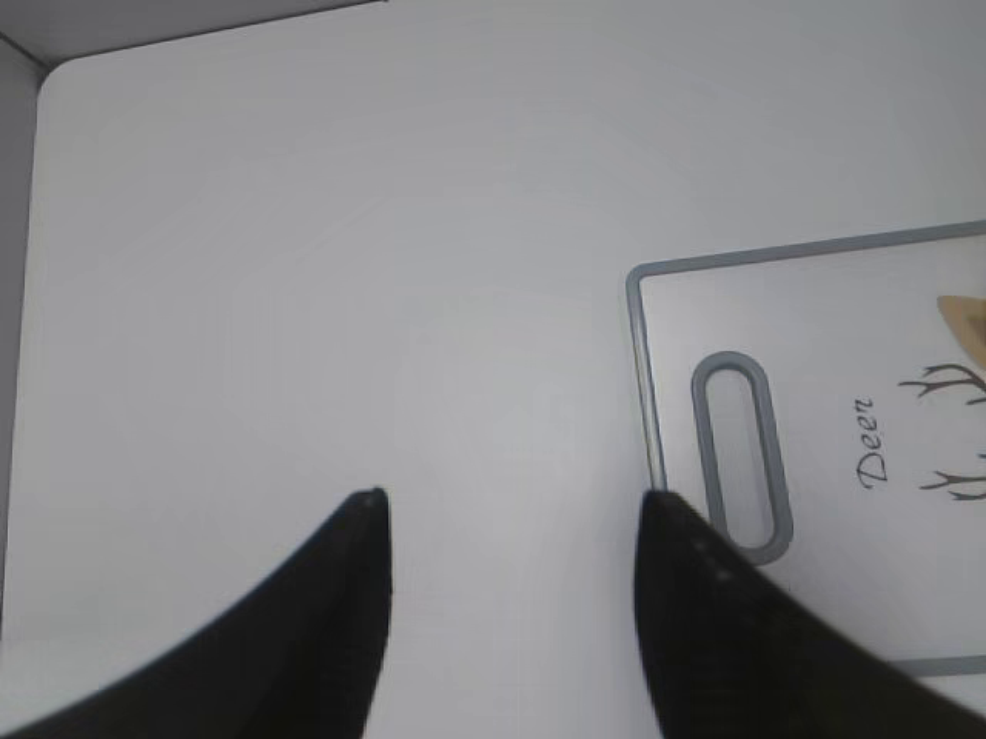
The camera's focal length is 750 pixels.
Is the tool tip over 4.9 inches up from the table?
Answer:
yes
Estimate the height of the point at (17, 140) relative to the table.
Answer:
It's 0.7 inches up.
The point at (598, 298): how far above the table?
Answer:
Its height is 0.0 inches.
